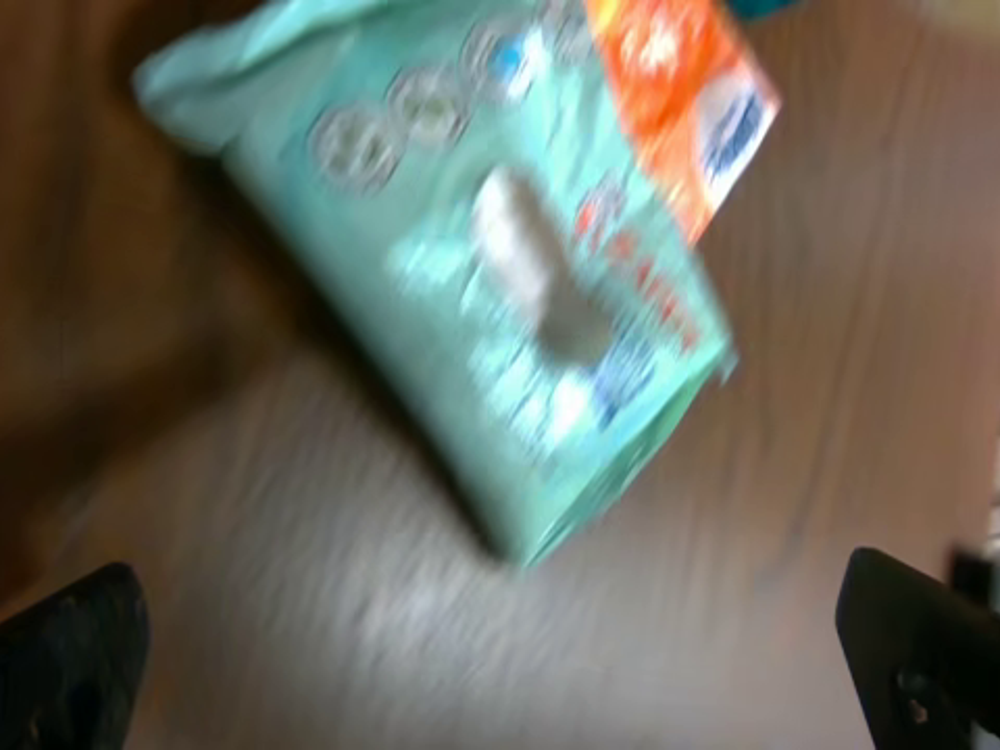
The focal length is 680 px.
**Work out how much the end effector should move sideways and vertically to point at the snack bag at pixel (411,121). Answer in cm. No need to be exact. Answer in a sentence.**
To line the gripper up with the snack bag at pixel (411,121), it should move 1 centimetre to the left and 6 centimetres up.

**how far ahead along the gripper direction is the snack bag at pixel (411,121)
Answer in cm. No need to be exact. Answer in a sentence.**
To be level with the snack bag at pixel (411,121), the gripper must still advance 5 centimetres.

